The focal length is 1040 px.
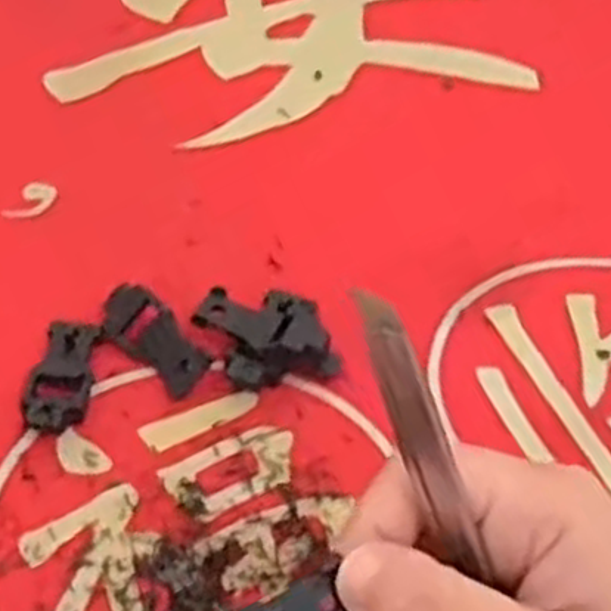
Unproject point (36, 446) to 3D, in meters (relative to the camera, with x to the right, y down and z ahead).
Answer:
(-0.092, 0.048, 0.354)

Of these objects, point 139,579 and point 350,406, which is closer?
point 139,579

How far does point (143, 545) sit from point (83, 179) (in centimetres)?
18.9

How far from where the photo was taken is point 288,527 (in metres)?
0.341

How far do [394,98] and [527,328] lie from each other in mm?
164

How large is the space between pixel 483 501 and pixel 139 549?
0.424 feet

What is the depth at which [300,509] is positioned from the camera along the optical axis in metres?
0.346

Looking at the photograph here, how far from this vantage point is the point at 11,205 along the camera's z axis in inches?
17.30

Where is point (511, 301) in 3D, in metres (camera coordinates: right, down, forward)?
(0.082, -0.002, 0.422)

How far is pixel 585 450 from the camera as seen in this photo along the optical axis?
37.4 centimetres

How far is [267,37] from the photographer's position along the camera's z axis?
0.551 m

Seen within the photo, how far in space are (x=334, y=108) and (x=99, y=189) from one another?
0.129 metres

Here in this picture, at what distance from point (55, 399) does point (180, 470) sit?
0.051m

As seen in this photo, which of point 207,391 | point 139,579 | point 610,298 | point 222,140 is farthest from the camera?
point 222,140

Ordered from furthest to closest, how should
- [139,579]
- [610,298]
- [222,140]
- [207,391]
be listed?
[222,140] > [610,298] > [207,391] > [139,579]

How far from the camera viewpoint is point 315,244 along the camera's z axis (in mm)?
441

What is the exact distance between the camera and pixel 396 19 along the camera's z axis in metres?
0.579

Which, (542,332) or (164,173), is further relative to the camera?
(164,173)

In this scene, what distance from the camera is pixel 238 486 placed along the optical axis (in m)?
0.350

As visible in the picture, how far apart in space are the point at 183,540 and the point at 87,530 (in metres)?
0.031

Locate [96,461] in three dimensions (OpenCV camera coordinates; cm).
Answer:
(-7.1, 5.2, 35.2)

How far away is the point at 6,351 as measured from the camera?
377 millimetres
